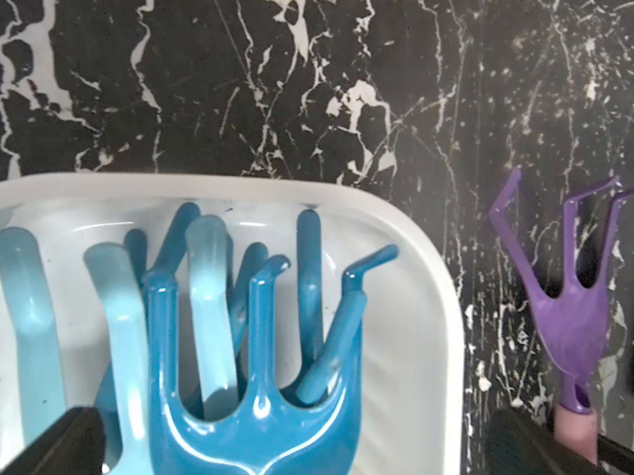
Where does the light blue rake at x=119, y=342 sit laterally compared with the fingertips (mm)? Tell me briefly. 51mm to the left, roughly.
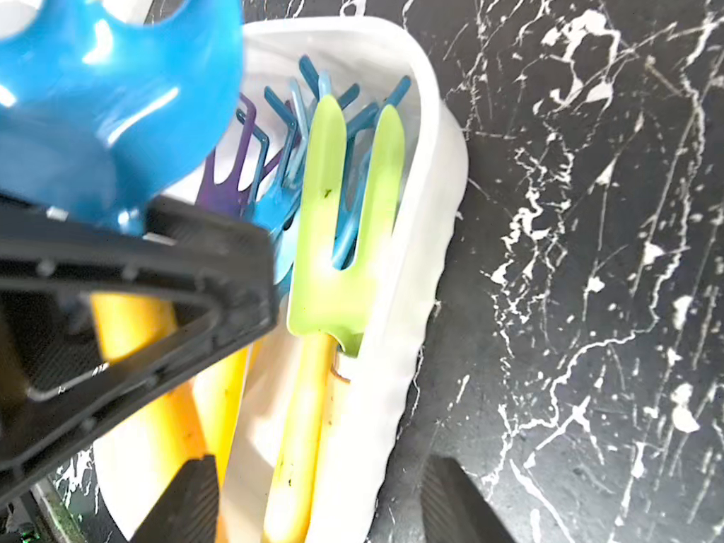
Where does the storage box at x=442, y=165 sit laterally compared with the fingertips (mm)? Tell me briefly. 47mm to the right, roughly.
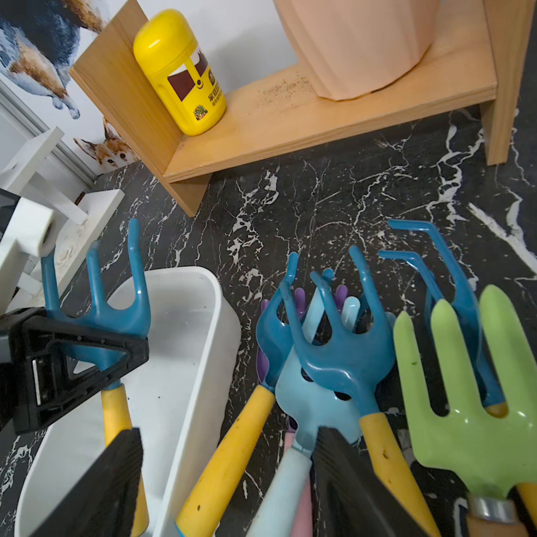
Where does the rake at x=110, y=326 sit laterally compared with the fingertips (mm)? Tell me briefly. 96mm to the left, roughly.
